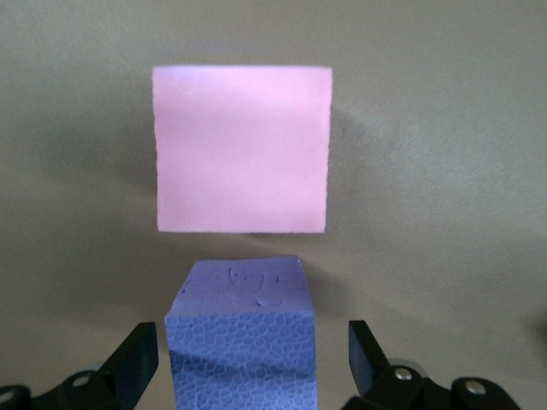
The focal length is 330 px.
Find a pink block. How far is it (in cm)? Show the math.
Location: (242, 131)
Edge pixels: (156, 149), (327, 149)
Apparent size = 327 − 156 = 171 px
Physical size ≈ 6.0 cm
Depth = focal length × physical size ÷ apparent size = 330 × 6.0 ÷ 171 = 11.6 cm
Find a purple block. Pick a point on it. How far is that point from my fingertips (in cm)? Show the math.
Where the fingertips would meet: at (253, 326), depth ≈ 16.4 cm
Purple block: at (240, 318), depth ≈ 12.4 cm
Forward = object depth − fingertip depth = 12.4 − 16.4 = -4.0 cm
Right of the fingertips ≈ -0.2 cm
Down from the fingertips ≈ -1.8 cm
Total distance = √(forward² + right² + down²) = √((-4.0)² + (-0.2)² + (-1.8)²) = 4.4 cm
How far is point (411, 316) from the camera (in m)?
0.193
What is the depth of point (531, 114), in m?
0.170
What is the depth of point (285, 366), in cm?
12.6
